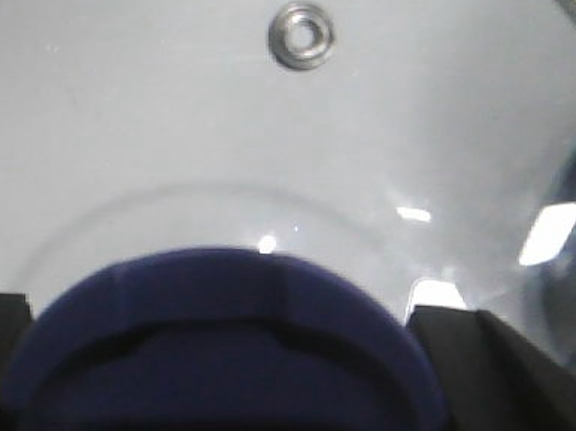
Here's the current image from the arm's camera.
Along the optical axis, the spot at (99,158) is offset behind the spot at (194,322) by 17.2 centimetres.
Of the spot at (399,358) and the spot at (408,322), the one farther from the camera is the spot at (408,322).
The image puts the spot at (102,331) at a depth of 8.3 centimetres.
